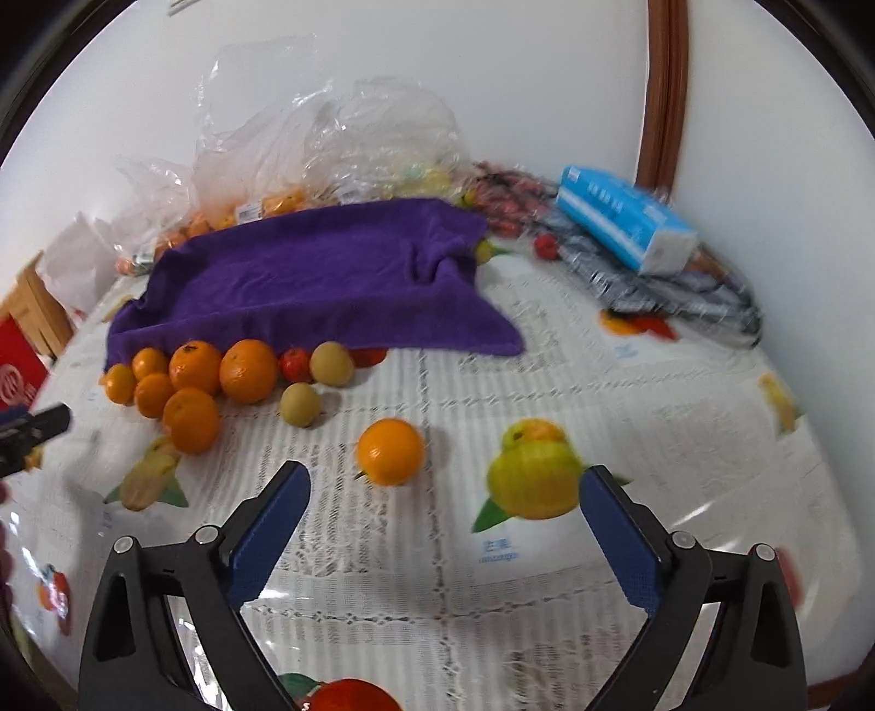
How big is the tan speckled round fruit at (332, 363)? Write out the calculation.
Real size ≈ 2.7 cm
Opposite edges: (332, 342), (332, 386)
Apparent size = 386 - 342 = 44 px
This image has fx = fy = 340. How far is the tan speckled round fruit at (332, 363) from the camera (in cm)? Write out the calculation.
Depth = focal length × real size / apparent size = 340 × 2.7 / 44 = 20.9 cm
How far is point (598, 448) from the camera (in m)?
0.17
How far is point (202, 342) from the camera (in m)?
0.19
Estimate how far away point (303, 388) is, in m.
0.18
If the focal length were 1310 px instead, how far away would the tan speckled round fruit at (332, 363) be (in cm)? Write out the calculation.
Depth = focal length × real size / apparent size = 1310 × 2.7 / 44 = 80.4 cm
